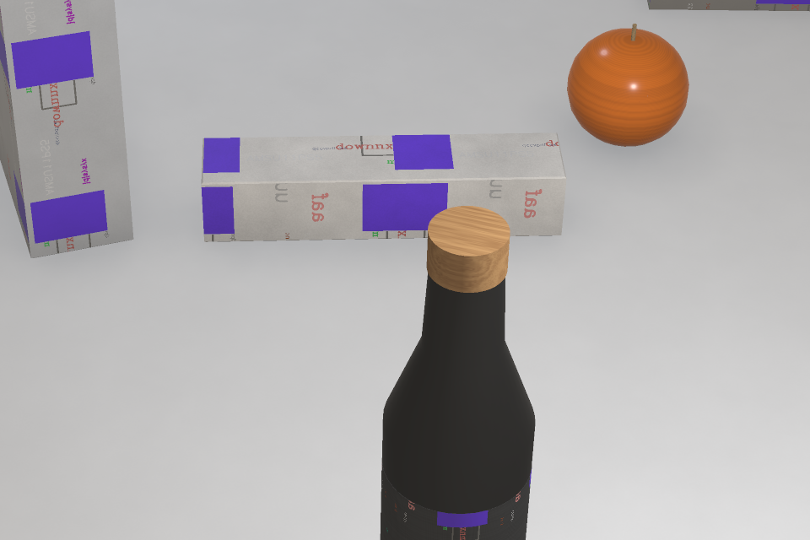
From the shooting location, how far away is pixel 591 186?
44.91 inches

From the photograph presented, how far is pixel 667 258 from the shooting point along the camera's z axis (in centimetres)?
109.0

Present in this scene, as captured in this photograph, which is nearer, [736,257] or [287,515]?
[287,515]

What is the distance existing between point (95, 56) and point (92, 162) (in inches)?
2.55

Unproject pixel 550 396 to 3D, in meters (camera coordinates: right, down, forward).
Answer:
(0.073, 0.063, 1.002)

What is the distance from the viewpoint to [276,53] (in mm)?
1241

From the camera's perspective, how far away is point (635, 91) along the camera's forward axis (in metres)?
1.128

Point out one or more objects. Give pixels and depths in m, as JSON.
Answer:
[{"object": "box", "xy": [377, 185], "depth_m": 1.074}]

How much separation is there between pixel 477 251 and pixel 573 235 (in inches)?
15.42

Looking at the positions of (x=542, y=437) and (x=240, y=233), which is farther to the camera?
(x=240, y=233)

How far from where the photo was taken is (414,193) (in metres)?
1.079

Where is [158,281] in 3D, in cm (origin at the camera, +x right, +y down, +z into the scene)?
(-13.1, 0.6, 106.6)

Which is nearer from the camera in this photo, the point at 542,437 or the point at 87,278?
the point at 542,437

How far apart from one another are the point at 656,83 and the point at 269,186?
0.757 feet

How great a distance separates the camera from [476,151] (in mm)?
1095

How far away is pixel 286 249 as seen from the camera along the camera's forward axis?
108.9cm

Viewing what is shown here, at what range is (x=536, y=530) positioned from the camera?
930mm

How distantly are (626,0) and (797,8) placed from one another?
110 mm
